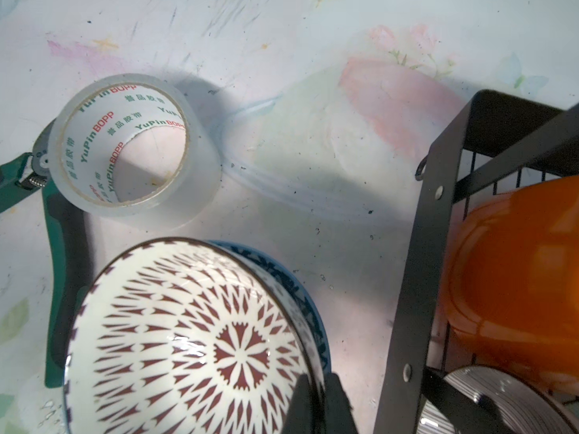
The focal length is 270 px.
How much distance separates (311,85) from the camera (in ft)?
0.789

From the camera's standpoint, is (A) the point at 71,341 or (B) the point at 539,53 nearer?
(A) the point at 71,341

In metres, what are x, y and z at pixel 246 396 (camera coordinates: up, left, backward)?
(-0.088, 0.022, -0.137)

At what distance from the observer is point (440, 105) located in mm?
229

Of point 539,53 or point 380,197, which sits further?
point 539,53

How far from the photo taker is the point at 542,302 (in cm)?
10.4

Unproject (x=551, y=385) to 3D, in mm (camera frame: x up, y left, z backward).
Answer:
(-80, -133, -118)

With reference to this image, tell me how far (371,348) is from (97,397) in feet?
0.522

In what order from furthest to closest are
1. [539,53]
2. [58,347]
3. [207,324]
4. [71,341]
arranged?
1. [539,53]
2. [58,347]
3. [207,324]
4. [71,341]

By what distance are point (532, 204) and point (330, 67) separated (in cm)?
18.7

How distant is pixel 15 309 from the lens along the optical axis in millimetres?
209

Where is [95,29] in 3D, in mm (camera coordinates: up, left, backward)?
(153, 169, -265)

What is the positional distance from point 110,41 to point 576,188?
0.349m

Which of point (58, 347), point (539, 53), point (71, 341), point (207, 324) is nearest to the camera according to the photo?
point (71, 341)

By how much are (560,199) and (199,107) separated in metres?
0.250

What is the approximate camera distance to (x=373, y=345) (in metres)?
0.185

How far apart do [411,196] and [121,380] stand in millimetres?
216

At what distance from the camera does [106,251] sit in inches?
8.45

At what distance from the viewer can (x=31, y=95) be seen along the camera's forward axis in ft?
0.827

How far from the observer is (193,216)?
214 mm

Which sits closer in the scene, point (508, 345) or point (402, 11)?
point (508, 345)

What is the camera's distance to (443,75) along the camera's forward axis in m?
0.236
